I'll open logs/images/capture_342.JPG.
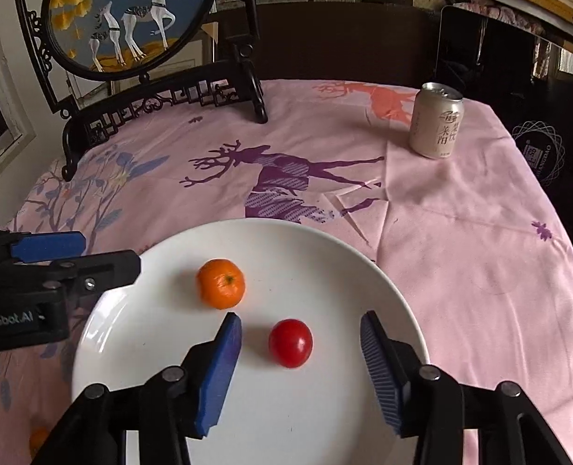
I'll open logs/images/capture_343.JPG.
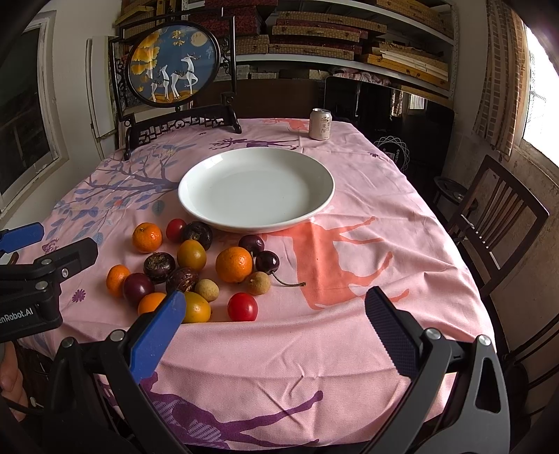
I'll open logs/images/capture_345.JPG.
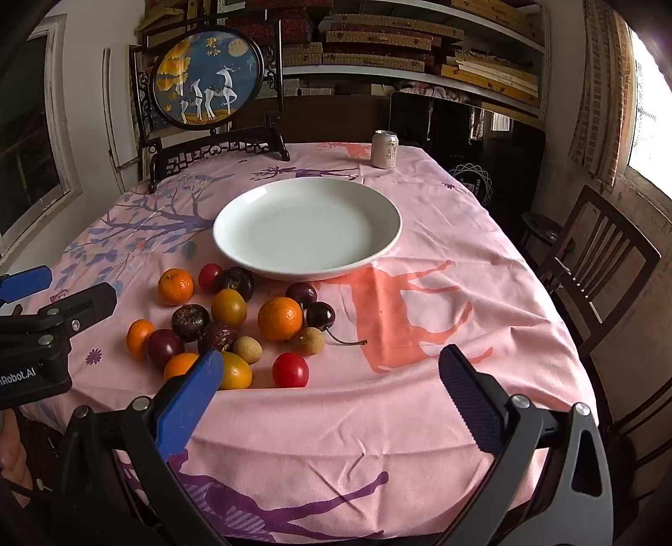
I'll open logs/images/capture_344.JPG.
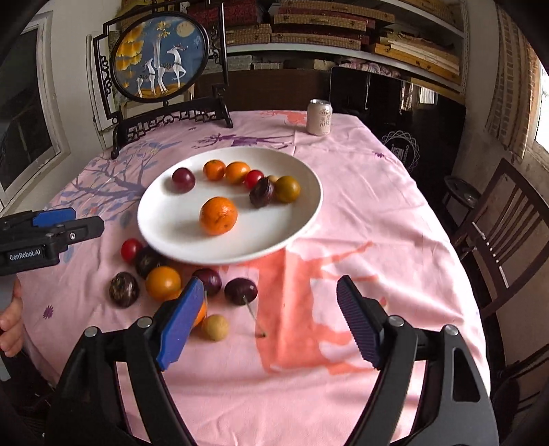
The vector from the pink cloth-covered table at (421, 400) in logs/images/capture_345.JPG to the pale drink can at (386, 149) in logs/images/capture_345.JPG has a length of 553 mm.
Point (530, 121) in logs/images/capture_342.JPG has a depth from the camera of 712 mm.
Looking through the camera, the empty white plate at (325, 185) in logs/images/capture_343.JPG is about 346 mm away.
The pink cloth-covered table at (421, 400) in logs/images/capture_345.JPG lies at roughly 182 mm from the camera.
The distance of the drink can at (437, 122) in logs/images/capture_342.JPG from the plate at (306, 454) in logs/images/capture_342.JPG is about 358 mm.
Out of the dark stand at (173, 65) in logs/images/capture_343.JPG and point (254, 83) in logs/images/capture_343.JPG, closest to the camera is the dark stand at (173, 65) in logs/images/capture_343.JPG.
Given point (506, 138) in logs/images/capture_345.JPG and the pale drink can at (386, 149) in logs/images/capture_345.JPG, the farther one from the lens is point (506, 138) in logs/images/capture_345.JPG.
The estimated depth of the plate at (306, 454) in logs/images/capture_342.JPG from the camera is 142 mm.
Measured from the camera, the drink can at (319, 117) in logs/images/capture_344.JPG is 476 mm away.
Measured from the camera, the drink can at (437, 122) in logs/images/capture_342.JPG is 293 mm away.
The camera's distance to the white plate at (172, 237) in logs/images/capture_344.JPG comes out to 247 mm.
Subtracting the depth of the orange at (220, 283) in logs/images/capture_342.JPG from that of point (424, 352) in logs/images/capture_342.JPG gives -56 mm.
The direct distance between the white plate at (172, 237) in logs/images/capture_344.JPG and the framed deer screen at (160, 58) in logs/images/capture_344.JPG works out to 560 mm.
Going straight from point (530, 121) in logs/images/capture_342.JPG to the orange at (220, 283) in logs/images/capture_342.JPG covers 1165 mm.
